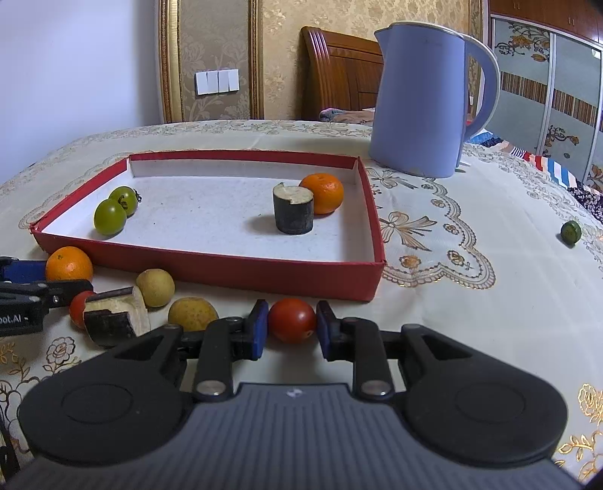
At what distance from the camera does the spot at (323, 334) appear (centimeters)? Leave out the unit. 11.2
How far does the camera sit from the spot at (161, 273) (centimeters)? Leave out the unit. 17.1
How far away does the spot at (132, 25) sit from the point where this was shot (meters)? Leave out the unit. 0.684
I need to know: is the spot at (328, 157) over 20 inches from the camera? no
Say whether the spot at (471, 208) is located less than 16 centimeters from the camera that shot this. no
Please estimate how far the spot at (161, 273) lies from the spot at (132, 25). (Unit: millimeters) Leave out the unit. 1092
